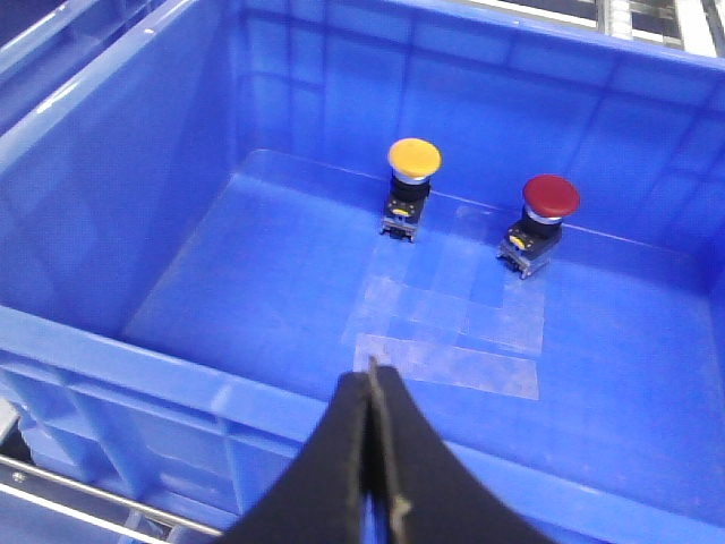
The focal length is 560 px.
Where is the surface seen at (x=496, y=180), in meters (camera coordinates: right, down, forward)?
(0.115, -0.065, 0.466)

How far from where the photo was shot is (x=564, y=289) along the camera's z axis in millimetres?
439

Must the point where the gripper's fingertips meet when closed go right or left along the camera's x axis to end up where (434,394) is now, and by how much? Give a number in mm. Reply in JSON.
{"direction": "right", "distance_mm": 48}

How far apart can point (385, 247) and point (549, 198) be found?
13.1 cm

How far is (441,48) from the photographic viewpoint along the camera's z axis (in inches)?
15.62

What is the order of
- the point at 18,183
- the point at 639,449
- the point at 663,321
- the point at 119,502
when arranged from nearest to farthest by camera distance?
the point at 18,183, the point at 119,502, the point at 639,449, the point at 663,321

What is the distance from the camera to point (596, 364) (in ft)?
1.31

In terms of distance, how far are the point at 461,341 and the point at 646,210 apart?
18.9 cm

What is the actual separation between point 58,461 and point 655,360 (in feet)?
1.27

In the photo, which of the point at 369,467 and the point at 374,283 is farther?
the point at 374,283

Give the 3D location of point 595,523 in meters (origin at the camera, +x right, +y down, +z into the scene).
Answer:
(0.069, 0.078, 0.166)

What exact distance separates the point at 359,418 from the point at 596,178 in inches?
15.94

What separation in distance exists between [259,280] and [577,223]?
270 millimetres

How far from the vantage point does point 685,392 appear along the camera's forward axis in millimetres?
386

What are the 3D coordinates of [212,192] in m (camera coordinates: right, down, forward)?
(-0.119, -0.054, 0.455)

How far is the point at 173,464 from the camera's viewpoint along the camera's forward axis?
10.24 inches

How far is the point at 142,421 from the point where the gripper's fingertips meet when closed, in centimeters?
14.8

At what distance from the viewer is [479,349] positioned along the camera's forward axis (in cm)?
40.0

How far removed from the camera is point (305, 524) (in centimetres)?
6.5

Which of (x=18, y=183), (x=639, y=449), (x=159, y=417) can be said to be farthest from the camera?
(x=639, y=449)

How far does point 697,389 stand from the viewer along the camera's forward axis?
0.39m

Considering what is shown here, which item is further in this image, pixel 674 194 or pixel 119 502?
pixel 674 194

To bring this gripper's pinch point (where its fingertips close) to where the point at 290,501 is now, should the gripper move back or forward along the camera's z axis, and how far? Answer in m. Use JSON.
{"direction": "back", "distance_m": 0.046}

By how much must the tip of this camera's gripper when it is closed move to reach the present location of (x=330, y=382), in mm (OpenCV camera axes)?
(-22, 51, 257)

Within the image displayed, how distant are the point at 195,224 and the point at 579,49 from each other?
0.30 m

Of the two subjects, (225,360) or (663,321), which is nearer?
(225,360)

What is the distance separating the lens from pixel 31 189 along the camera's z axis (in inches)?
10.34
